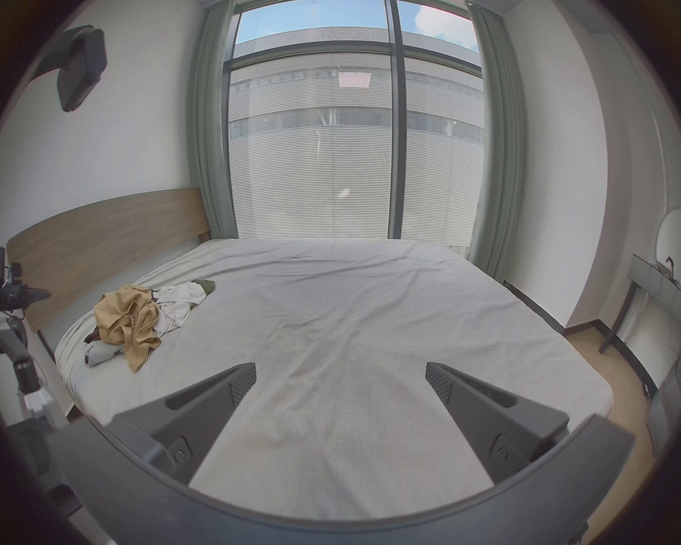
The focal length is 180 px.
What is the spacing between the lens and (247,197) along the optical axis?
140.4 centimetres

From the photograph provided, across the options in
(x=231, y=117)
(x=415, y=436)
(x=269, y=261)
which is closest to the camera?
(x=415, y=436)

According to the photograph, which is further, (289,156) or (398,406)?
(289,156)

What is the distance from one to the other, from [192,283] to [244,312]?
321 mm

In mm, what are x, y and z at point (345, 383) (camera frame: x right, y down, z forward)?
(12, 220, 335)

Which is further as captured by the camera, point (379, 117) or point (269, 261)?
point (379, 117)

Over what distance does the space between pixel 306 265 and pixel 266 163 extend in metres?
1.04

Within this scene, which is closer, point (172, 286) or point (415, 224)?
point (172, 286)

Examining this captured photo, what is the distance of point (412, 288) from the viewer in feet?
2.23

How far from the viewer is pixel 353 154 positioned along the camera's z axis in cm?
127.5

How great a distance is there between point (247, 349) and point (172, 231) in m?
1.22

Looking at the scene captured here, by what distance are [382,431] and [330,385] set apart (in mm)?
131

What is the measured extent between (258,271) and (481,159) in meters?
1.81

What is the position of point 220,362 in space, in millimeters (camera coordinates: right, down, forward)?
(-289, 215, 369)

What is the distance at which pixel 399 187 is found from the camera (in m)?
1.26

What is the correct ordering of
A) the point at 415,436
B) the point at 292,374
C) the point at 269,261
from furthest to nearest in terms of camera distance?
the point at 269,261 → the point at 292,374 → the point at 415,436

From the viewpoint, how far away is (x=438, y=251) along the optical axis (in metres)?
1.14

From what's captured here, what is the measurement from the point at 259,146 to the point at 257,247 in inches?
34.16

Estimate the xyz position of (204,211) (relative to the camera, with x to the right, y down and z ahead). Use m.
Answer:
(-1.164, -0.526, 1.315)

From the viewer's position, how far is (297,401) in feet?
0.98

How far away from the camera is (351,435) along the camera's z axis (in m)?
0.24

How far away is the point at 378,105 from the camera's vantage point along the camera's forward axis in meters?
1.10

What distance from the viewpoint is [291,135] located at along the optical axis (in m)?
1.22
